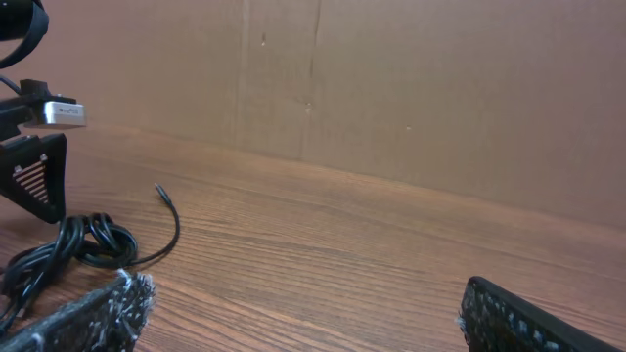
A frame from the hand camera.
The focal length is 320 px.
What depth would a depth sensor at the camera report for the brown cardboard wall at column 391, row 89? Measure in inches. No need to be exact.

22 inches

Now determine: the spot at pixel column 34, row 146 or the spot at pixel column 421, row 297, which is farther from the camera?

The spot at pixel column 421, row 297

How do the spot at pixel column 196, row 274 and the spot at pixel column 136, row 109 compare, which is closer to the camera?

The spot at pixel column 196, row 274

